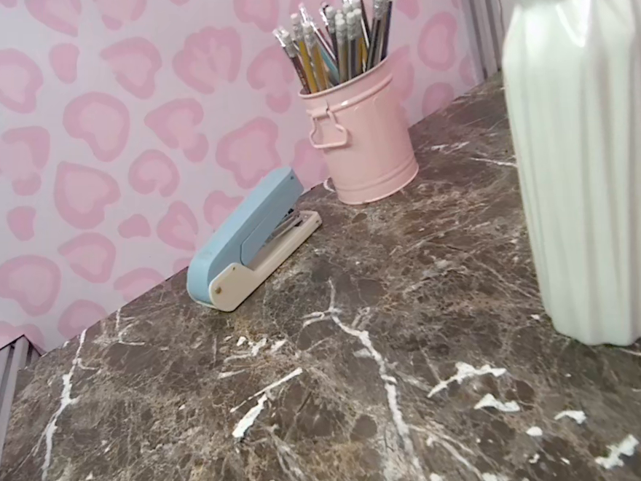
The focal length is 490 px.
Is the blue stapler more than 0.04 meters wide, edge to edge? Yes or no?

yes

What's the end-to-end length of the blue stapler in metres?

0.145 meters

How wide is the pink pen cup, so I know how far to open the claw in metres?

0.085 meters

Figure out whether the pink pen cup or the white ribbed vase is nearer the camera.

the white ribbed vase

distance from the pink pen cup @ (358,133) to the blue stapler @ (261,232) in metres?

0.129 meters

